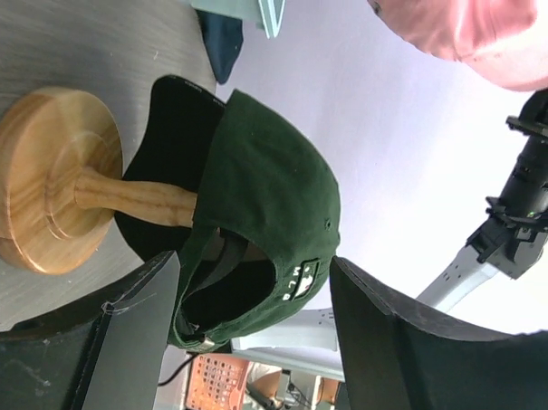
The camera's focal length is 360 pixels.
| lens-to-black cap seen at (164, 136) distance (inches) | 13.0 |
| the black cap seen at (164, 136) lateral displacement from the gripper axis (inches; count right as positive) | -3.4 |
